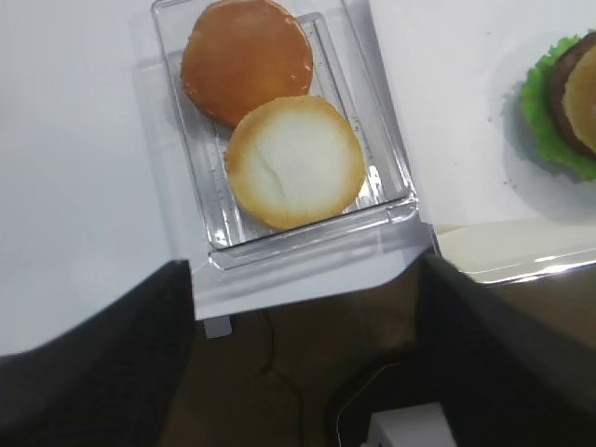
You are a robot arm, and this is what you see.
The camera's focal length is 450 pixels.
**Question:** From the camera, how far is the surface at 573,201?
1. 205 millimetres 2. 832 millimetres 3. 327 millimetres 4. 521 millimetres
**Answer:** 3.

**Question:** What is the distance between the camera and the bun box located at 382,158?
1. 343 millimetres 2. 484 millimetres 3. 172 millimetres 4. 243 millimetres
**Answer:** 1.

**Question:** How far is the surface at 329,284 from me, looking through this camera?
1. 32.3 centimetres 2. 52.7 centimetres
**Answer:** 1.

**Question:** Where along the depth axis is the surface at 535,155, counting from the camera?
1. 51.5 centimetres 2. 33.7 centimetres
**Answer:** 2.

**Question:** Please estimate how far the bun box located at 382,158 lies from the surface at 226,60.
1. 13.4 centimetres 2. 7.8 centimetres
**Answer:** 1.

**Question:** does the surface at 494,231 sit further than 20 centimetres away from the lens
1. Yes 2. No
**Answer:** 1.

